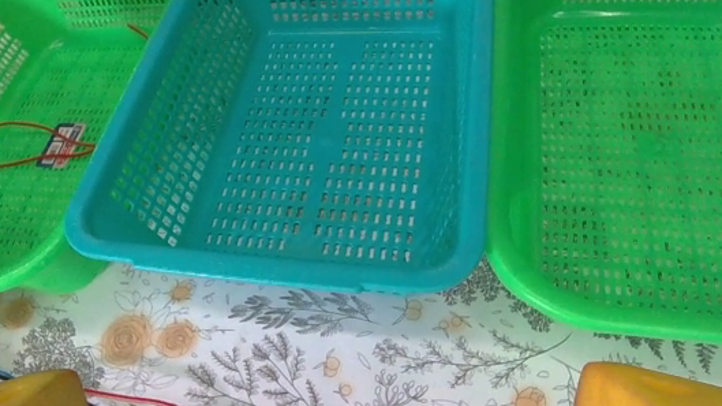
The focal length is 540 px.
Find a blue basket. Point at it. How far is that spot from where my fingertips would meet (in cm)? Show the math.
Where the fingertips would meet: at (331, 393), depth: about 9.3 cm
Blue basket: at (295, 141), depth: about 48.0 cm
Ahead = object depth - fingertip depth = 48.0 - 9.3 = 38.7 cm
Right of the fingertips: about -2.7 cm
Down from the fingertips: about -7.9 cm
Total distance = sqrt(ahead^2 + right^2 + down^2) = sqrt(38.7^2 + (-2.7)^2 + (-7.9)^2) = 39.6 cm
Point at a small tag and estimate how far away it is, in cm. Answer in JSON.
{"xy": [73, 131], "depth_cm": 53.3}
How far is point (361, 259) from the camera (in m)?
0.41
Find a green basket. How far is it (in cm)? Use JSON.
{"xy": [623, 218], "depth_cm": 38.6}
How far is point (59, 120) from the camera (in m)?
0.55
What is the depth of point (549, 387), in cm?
33.5
